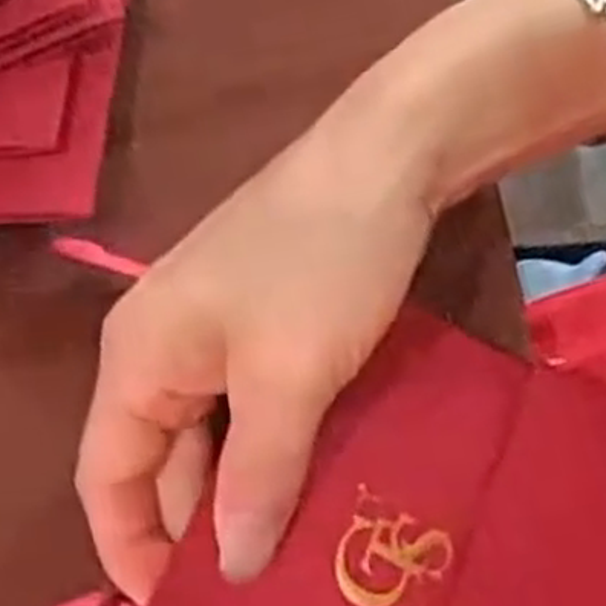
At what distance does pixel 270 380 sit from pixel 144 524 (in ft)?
0.163

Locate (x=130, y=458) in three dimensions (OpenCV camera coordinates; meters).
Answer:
(-0.040, 0.036, 0.264)

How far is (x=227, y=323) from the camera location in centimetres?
25.2

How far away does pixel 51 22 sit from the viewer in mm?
340

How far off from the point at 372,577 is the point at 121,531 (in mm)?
65

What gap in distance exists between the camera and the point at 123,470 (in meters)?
0.264

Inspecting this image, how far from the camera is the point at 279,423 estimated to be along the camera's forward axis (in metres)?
0.256

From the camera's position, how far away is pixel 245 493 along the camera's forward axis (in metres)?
0.265

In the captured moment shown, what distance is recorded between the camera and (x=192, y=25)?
38.8 cm

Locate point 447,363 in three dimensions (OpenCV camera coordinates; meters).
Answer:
(0.041, 0.017, 0.316)

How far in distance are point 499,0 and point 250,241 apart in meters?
0.103

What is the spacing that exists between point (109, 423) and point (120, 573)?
1.44 inches

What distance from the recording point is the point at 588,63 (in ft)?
0.958

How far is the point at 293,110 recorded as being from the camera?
1.247 feet

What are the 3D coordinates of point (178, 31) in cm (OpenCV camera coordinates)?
(-4.4, -9.6, 38.5)

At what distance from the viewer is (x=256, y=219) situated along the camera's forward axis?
0.846 feet
